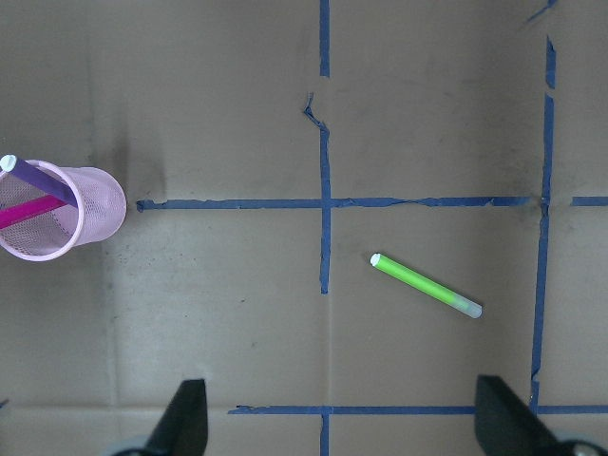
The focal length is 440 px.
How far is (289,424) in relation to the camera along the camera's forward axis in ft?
1.673

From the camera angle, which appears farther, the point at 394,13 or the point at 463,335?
the point at 463,335

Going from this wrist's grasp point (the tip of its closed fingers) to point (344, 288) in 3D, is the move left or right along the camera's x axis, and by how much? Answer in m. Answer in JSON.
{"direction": "right", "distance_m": 0.028}

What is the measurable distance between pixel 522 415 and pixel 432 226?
0.376 m

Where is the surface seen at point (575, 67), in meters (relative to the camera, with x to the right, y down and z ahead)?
(0.281, -0.166, 0.461)

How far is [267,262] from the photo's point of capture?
1.608 ft

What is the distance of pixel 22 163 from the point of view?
0.371 meters

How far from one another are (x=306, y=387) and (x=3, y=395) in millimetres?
357

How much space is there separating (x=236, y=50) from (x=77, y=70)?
0.567ft

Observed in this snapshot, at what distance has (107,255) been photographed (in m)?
0.492

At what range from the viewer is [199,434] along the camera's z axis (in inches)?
5.30

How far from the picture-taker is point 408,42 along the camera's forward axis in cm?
46.2

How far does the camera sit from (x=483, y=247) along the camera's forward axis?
48.4 cm

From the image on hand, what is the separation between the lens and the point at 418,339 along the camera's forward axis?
496 mm

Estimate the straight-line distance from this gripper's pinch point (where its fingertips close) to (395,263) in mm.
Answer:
330

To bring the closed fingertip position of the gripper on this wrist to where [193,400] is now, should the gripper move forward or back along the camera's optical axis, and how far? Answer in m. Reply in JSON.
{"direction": "back", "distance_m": 0.030}

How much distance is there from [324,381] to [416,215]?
0.709 feet

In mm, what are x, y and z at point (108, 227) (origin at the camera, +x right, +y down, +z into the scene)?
(-209, 2, 457)

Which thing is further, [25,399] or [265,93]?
[25,399]

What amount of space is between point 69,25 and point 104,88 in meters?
0.076

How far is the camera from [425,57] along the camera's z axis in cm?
46.3

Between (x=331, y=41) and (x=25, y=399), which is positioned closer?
(x=331, y=41)

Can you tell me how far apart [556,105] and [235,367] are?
45.4 centimetres

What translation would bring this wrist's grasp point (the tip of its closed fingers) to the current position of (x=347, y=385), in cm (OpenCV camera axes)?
(3.3, 12.3, 34.4)

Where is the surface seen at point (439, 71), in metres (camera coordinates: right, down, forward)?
(0.138, -0.163, 0.465)
